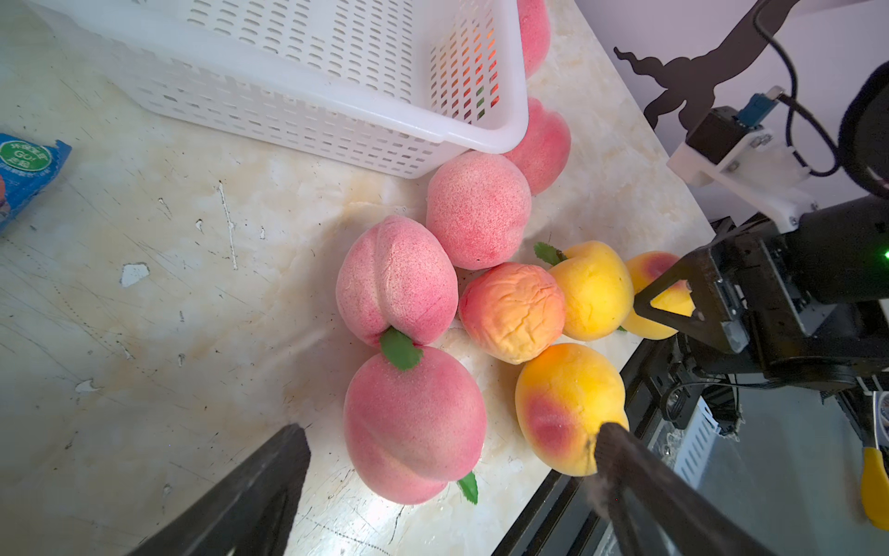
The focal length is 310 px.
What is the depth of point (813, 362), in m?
0.196
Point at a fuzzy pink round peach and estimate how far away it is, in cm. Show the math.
Location: (479, 193)
Opposite edges: (427, 209), (530, 212)
Size in pixels = √((530 − 427)² + (212 − 209)²) = 103 px
Physical size ≈ 7.2 cm
Distance = focal length × physical size / size in pixels = 310 × 7.2 / 103 = 21.7 cm
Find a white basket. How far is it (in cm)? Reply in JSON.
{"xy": [436, 87], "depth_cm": 27.9}
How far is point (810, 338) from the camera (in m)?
0.187
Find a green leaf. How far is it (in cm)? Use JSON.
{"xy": [399, 350], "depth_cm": 15.6}
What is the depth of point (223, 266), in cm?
19.1
